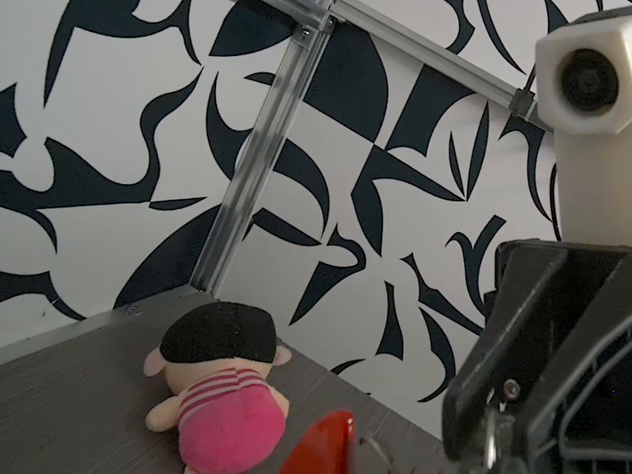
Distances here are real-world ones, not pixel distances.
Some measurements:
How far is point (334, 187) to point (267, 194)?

11.0cm

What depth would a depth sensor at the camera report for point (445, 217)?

73.8cm

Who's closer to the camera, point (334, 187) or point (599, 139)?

Point (599, 139)

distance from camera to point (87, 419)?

57.3cm

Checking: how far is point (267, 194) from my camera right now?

85.6cm

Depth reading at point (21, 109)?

53.4cm

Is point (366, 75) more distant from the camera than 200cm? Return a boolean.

False

